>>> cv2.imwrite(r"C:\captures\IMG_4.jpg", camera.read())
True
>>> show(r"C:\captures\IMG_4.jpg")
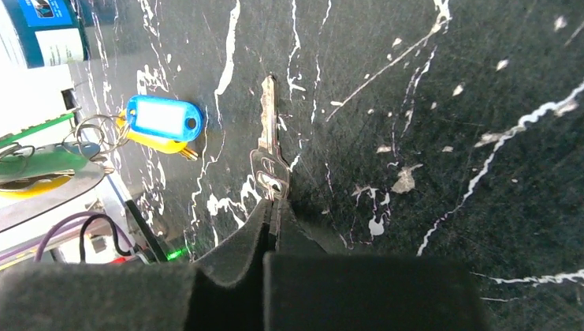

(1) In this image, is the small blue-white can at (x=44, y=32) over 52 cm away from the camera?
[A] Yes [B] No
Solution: B
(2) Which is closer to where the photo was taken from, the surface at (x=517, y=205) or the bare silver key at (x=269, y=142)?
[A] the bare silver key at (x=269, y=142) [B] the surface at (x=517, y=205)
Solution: B
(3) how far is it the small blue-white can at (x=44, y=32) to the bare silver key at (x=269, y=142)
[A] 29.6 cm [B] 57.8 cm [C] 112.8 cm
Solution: A
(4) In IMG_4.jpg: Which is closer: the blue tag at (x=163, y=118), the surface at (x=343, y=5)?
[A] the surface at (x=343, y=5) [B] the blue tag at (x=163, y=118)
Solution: A
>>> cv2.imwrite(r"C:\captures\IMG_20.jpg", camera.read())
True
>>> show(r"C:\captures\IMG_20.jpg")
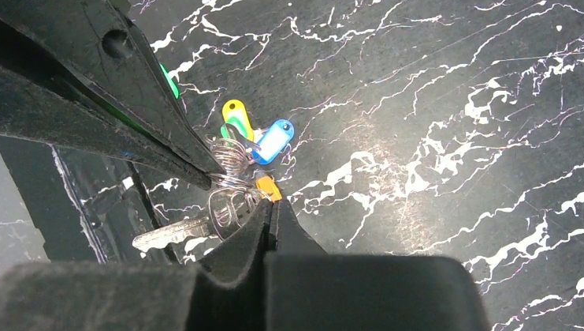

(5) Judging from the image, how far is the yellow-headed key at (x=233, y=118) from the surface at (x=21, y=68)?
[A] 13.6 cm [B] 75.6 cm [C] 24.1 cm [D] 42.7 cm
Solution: C
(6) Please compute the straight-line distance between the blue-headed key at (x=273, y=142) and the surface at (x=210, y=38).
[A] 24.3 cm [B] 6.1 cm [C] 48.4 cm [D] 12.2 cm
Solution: D
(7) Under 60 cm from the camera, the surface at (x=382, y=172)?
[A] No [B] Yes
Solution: B
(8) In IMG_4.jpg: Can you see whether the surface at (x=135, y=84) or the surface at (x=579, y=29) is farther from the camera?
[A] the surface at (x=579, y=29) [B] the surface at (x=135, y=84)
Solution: B
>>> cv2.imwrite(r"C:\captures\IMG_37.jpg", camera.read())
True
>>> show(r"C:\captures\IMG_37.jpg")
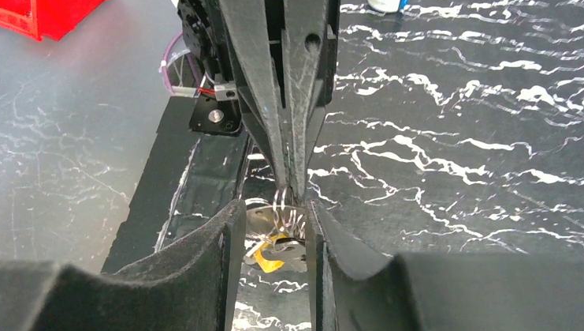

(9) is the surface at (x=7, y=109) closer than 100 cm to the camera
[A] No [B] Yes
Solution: B
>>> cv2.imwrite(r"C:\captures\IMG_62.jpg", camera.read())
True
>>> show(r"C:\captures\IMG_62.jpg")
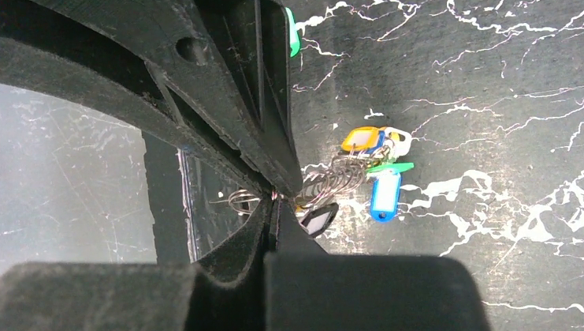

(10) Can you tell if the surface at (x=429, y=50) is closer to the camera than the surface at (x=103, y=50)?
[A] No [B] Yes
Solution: A
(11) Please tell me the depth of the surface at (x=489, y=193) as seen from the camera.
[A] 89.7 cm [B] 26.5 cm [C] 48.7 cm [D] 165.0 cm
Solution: B
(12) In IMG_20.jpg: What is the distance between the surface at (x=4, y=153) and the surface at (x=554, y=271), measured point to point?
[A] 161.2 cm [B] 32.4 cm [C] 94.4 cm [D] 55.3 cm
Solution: D
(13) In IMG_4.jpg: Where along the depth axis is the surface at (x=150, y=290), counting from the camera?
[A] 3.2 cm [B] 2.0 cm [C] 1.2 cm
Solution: A
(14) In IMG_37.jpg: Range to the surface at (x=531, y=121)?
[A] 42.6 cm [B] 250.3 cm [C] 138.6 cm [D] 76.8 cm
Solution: A
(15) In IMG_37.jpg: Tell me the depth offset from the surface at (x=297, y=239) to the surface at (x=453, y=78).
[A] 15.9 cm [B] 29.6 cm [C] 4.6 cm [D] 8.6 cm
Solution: B
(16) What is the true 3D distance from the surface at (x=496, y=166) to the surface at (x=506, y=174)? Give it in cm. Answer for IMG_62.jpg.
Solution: 0.9 cm
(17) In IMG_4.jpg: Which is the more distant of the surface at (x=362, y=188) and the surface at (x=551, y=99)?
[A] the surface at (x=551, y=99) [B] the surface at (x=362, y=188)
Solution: B
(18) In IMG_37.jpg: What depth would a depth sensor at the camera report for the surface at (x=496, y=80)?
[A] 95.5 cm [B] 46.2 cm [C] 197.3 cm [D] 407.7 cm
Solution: B
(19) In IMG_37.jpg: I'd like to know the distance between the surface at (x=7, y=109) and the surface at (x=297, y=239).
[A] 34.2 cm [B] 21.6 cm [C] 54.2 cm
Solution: C
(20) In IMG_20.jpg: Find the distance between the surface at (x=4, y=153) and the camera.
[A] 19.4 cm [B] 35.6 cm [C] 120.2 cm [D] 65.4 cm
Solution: B
